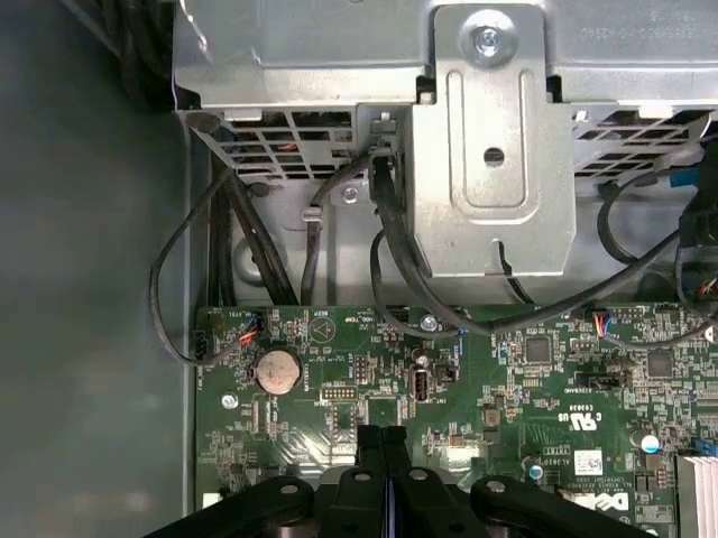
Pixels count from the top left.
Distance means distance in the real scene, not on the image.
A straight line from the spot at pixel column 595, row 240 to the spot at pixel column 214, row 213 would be 0.195m long.
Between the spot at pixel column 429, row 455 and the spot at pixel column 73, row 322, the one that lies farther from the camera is the spot at pixel column 429, row 455.
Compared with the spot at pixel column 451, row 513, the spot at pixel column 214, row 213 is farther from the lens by 0.135m.
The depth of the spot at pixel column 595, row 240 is 0.227m.
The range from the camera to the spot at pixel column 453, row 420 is 0.208m.
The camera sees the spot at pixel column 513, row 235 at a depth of 0.131m.
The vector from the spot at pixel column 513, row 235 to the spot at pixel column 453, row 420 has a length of 0.111m.
